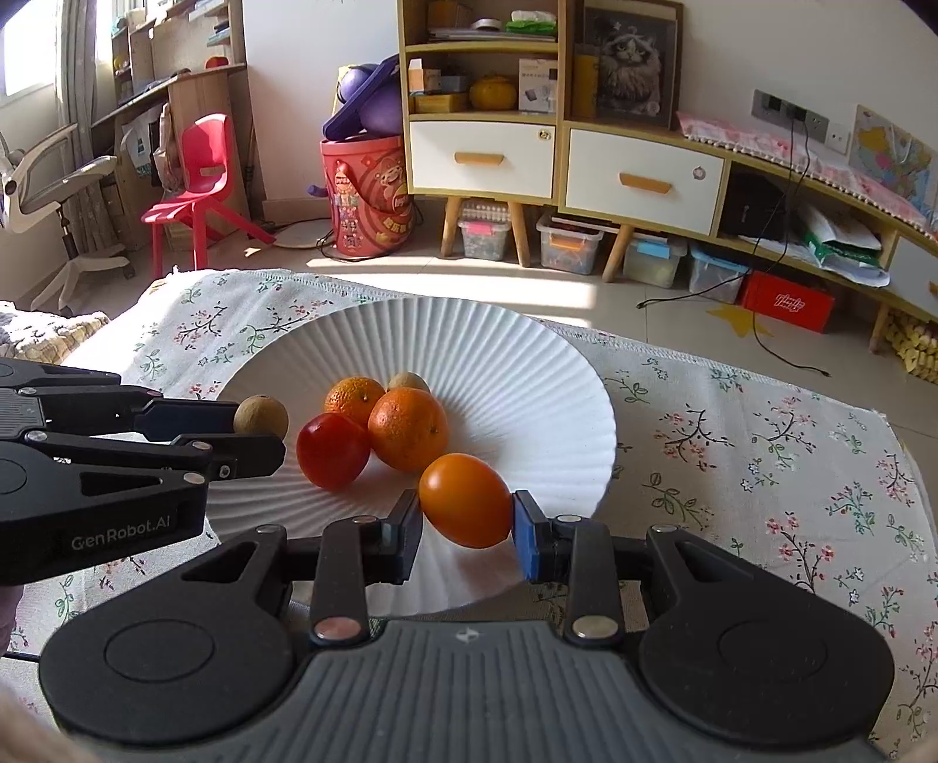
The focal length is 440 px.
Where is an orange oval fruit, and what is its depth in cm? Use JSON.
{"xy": [465, 500], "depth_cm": 13.0}
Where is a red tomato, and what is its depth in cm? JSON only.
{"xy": [332, 449], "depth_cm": 19.0}
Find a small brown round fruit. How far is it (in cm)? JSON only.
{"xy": [261, 415], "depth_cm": 17.5}
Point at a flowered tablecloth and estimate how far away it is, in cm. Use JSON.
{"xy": [763, 446], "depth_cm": 24.0}
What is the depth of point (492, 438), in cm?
23.0
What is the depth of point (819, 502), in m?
0.20
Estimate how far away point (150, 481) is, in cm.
9.7
